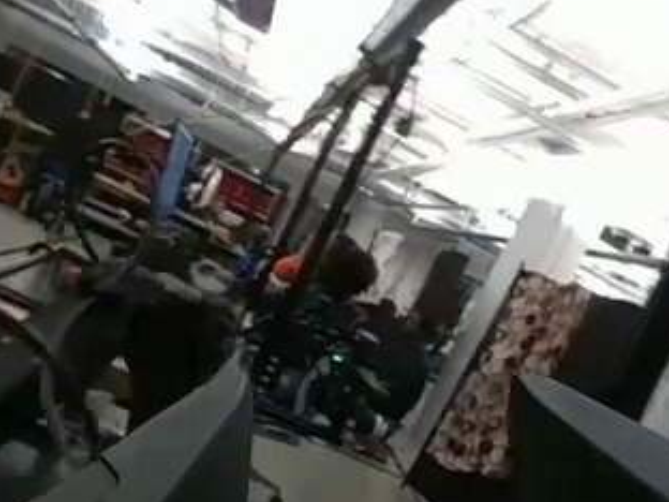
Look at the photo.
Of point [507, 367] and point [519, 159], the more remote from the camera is point [519, 159].
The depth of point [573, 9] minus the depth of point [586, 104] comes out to -0.66 m.
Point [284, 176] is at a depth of 5.30 m.
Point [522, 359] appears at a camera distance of 4.17 m.
